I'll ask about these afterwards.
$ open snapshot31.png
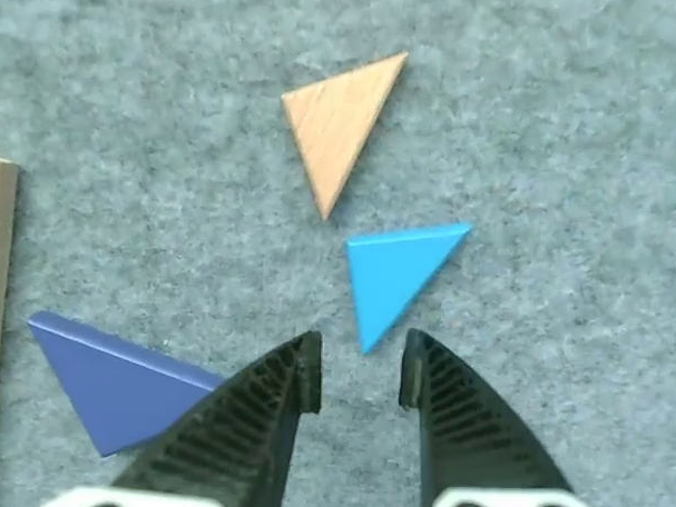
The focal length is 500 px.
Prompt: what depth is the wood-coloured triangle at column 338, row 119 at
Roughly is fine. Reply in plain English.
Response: The depth is 129 mm.

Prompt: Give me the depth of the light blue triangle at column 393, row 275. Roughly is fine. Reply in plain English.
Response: Around 137 mm.

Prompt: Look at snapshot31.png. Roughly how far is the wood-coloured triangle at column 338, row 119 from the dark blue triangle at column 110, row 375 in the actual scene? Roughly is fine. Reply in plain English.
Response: Just about 97 mm.

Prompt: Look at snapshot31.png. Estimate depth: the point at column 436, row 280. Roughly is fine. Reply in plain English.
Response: I'd say 145 mm.

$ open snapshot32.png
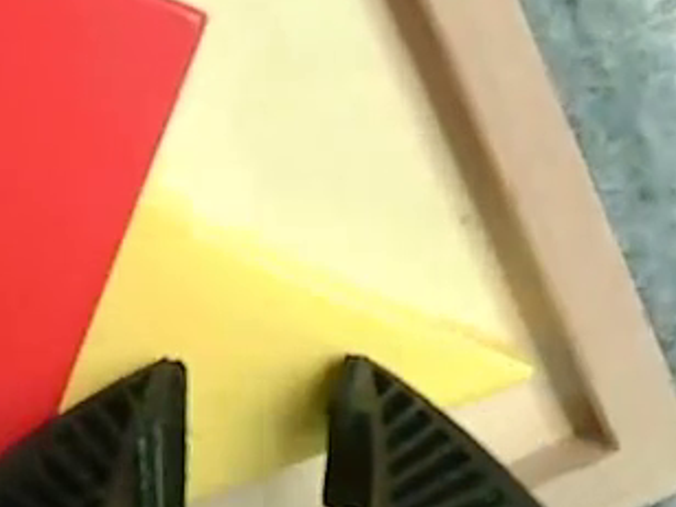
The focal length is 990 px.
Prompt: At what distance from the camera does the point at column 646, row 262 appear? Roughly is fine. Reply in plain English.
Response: That's 140 mm.

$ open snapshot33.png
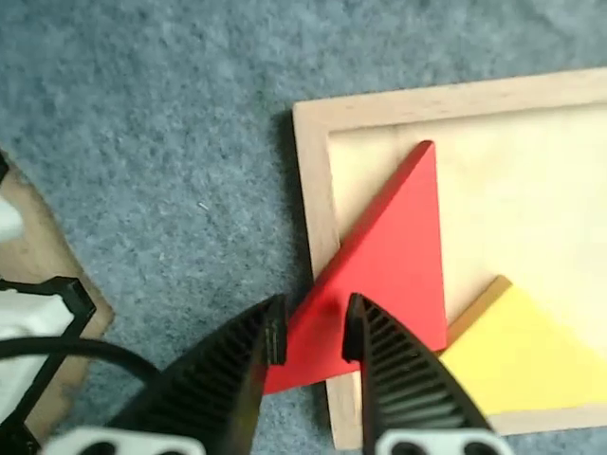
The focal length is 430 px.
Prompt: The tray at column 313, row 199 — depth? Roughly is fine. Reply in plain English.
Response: Estimated at 130 mm.

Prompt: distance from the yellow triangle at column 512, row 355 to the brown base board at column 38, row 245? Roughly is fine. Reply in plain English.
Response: Roughly 164 mm in a straight line.

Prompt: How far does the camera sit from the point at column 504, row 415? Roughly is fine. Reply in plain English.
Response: Looks like 149 mm.

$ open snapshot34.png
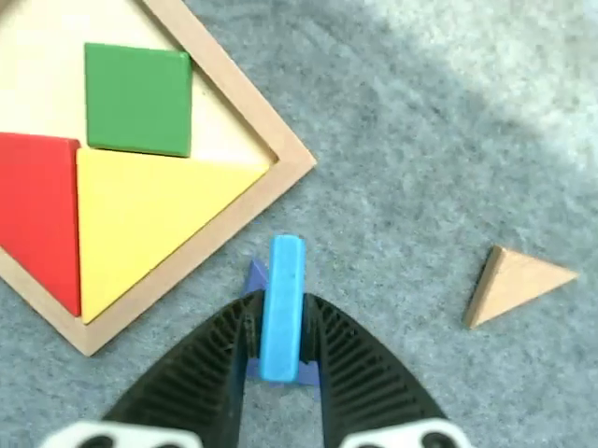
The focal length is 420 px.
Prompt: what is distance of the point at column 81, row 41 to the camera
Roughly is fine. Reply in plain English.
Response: 150 mm, roughly.

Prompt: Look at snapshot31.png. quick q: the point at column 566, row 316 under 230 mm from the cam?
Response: Yes

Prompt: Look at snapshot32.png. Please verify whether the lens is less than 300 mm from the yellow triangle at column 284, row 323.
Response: Yes

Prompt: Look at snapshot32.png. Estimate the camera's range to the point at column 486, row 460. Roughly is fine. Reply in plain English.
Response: It's about 105 mm away.

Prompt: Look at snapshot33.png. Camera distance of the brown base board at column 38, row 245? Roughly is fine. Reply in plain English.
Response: Estimated at 146 mm.

